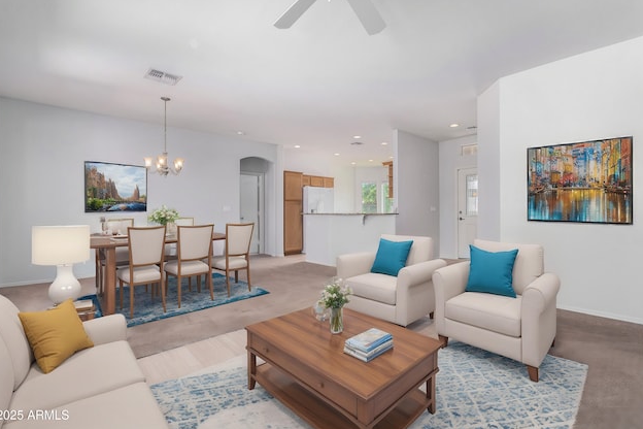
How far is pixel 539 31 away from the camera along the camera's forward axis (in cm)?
284

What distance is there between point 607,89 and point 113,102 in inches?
238

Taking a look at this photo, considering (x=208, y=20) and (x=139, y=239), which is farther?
(x=139, y=239)

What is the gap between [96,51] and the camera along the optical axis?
3190mm

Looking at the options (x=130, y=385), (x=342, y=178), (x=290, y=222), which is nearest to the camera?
(x=130, y=385)

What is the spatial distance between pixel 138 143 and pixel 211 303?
3498 millimetres

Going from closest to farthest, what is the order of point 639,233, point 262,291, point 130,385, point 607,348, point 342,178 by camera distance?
point 130,385, point 607,348, point 639,233, point 262,291, point 342,178

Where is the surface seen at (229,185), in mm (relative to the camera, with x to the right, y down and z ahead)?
(-1969, -628, 6985)

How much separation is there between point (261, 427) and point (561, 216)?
12.0ft

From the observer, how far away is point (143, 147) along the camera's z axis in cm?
581

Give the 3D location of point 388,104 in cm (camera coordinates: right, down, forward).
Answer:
(98, -160, 473)

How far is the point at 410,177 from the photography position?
256 inches

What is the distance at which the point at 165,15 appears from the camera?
2.61 metres

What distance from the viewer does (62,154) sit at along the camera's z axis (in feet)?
16.5

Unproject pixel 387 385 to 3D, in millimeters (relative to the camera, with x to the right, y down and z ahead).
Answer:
(305, 781, 1488)

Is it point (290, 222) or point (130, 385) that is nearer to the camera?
point (130, 385)

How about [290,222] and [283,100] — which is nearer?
[283,100]

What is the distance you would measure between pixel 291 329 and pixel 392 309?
1277mm

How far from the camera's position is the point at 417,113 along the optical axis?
5.18 metres

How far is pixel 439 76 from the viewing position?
3.76 metres

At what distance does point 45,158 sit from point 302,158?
5.44 metres

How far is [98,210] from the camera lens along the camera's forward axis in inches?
210

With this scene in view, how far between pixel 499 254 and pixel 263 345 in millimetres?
2047
